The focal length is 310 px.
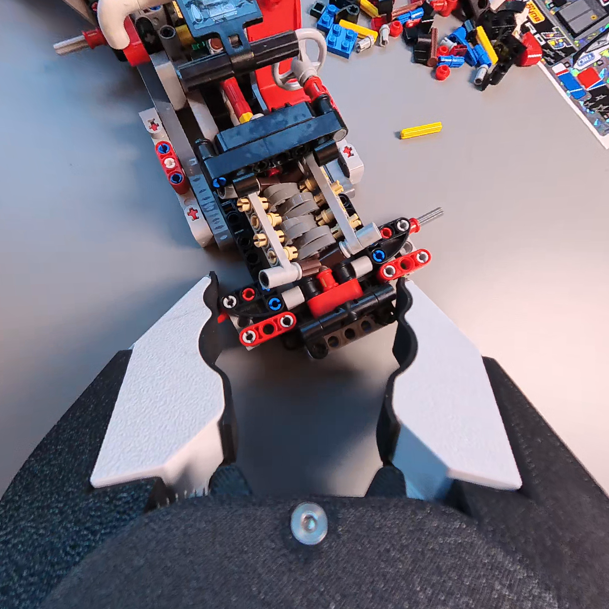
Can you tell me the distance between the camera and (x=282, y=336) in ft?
0.446

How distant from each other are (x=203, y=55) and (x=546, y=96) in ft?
0.636

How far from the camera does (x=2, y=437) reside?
0.454ft

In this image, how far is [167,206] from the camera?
16.1 centimetres

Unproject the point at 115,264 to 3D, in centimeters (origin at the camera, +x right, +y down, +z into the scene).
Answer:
(-9.2, -2.0, 15.5)

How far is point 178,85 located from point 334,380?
14.8cm

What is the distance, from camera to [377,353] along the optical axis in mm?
151

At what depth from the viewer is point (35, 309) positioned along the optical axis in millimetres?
149

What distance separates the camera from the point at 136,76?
0.568 feet

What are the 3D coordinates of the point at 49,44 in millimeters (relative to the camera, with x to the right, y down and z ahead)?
(-139, -142, 175)

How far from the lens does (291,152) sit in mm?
115

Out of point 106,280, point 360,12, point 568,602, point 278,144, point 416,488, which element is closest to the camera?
point 568,602

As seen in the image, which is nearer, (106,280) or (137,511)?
(137,511)

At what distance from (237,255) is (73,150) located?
0.335 feet

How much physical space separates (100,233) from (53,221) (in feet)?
0.077

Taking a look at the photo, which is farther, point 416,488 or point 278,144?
point 278,144

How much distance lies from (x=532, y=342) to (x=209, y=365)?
0.513 ft

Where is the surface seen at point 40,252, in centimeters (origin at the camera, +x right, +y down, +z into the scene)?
(-12.7, -2.5, 15.4)

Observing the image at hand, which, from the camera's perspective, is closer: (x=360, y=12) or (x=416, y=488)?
(x=416, y=488)

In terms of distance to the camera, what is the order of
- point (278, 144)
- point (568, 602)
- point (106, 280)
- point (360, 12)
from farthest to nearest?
point (360, 12) > point (106, 280) > point (278, 144) > point (568, 602)

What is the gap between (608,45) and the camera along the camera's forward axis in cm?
18.5

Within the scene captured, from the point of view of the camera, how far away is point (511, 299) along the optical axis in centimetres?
15.8
